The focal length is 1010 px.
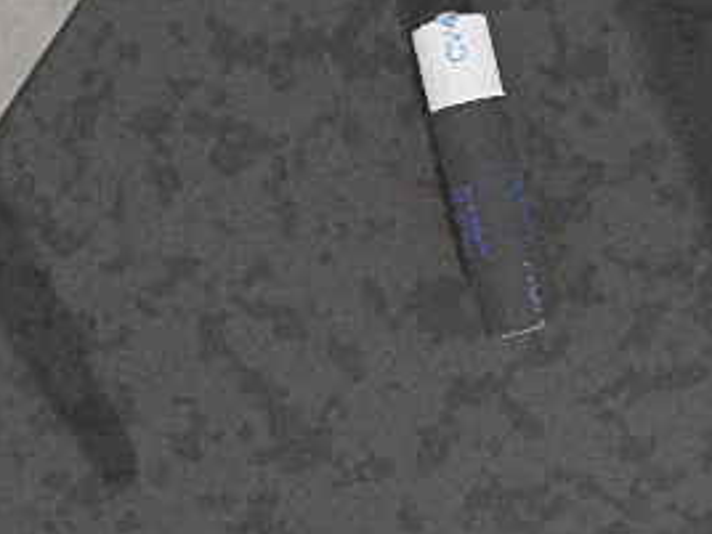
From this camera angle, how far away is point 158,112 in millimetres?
151

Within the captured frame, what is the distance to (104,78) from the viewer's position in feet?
0.50

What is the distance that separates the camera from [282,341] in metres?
0.15

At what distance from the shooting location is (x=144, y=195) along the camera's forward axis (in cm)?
15.2

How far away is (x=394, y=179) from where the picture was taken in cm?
14.8

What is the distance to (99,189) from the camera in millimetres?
153

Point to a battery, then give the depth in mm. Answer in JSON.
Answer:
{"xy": [484, 174], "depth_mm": 136}

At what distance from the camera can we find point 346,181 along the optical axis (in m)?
0.15
